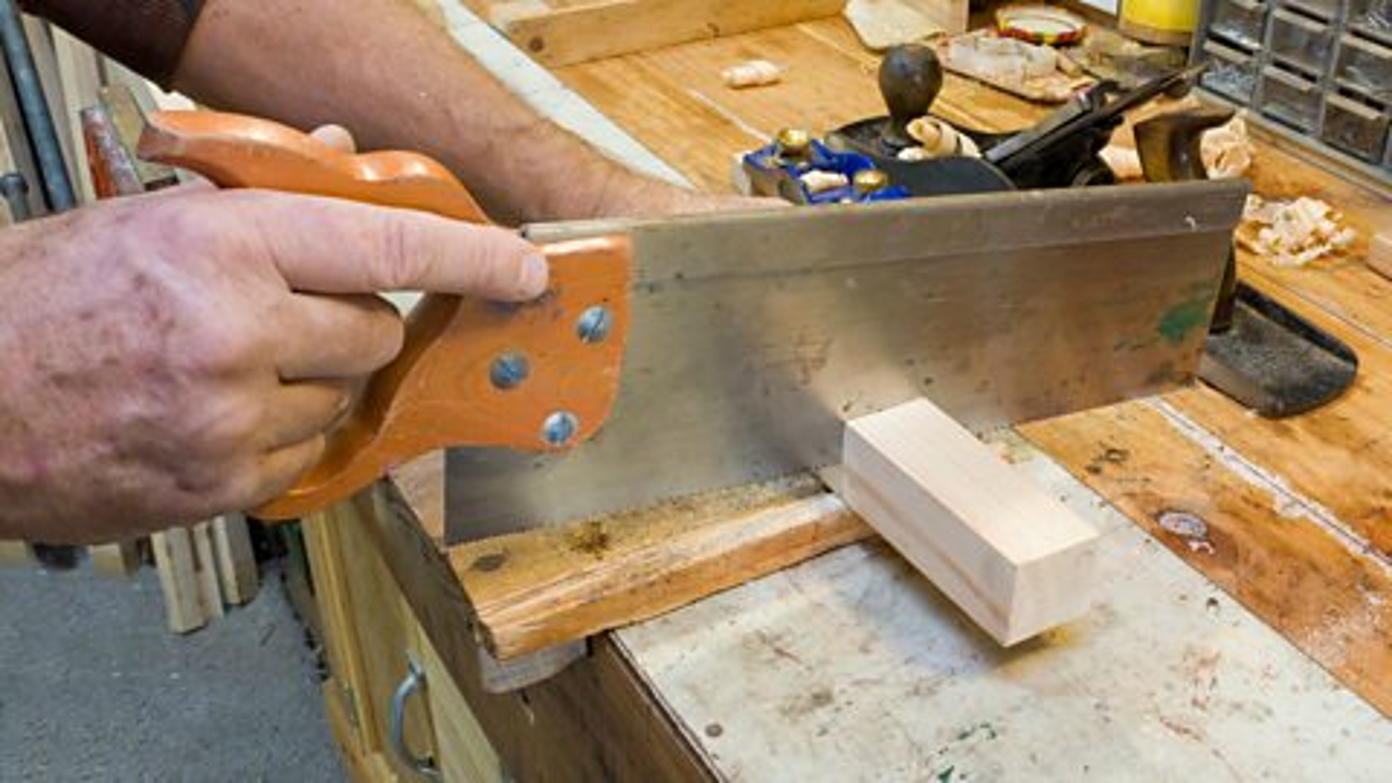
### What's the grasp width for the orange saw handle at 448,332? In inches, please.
4.7 in

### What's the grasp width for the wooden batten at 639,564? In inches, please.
1.4 in

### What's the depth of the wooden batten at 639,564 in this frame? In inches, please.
27.9 in

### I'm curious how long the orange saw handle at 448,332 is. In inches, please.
6.8 in

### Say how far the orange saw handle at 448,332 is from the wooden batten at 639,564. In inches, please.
4.1 in

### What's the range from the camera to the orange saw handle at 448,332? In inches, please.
26.4 in

